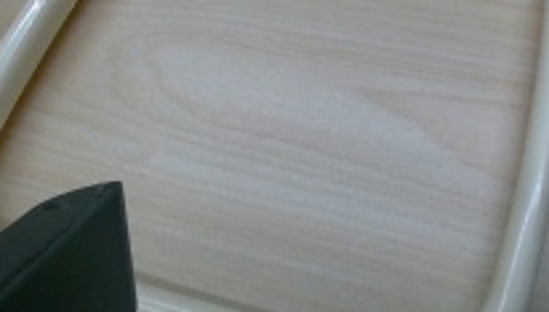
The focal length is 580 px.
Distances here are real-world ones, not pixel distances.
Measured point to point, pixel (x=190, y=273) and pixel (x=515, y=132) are 4 inches apart.
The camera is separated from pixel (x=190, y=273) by 6 inches.
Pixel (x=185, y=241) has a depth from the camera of 6 inches.
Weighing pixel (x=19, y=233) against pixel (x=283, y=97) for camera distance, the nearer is pixel (x=19, y=233).
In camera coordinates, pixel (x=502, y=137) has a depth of 6 inches.
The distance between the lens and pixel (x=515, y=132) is 6 inches.
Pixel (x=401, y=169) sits 6 inches from the camera.
